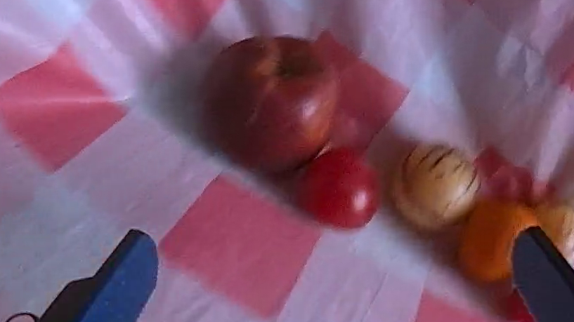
Question: If this photo were rotated 90 degrees counterclockwise, would the round tomato @ x=339, y=191 be above or below the orange @ x=492, y=229?
Answer: Below

Question: Suppose the round tomato @ x=339, y=191 stays put and the orange @ x=492, y=229 is blown away from it. Would the orange @ x=492, y=229 drift to the right in the photo?
Answer: Yes

